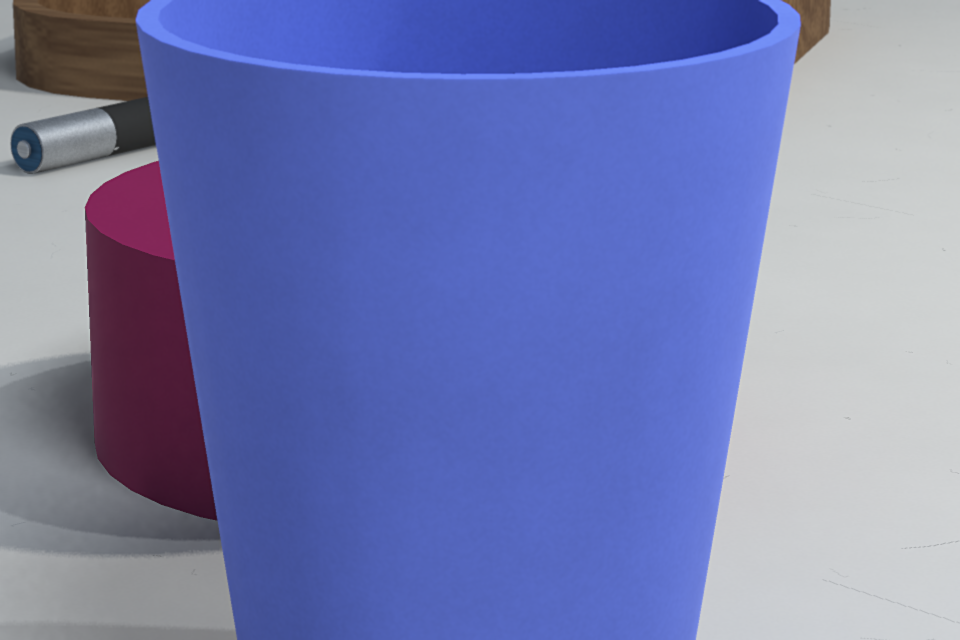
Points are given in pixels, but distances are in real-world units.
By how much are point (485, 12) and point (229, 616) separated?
110 millimetres

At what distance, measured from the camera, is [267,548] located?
1.162ft

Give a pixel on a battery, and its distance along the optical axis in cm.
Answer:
[82,136], 72.7 cm

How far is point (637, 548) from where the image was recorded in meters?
0.349

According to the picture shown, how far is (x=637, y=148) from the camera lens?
1.060 ft

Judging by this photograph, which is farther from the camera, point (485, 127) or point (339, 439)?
point (339, 439)

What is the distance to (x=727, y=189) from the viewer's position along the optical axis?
13.27 inches

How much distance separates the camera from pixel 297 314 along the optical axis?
0.333 m

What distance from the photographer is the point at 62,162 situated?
724mm

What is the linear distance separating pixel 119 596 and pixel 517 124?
15.4cm

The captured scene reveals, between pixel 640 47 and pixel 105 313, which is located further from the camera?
pixel 105 313

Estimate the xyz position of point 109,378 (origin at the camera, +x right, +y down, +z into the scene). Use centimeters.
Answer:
(-7.0, 1.1, 48.5)

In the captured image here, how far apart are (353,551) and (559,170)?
0.061 meters

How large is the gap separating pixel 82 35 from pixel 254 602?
18.89 inches

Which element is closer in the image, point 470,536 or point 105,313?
point 470,536

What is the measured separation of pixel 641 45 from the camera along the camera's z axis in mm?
391

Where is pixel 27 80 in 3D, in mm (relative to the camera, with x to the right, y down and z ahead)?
(-147, -78, 835)

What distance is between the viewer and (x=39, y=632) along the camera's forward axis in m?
0.422
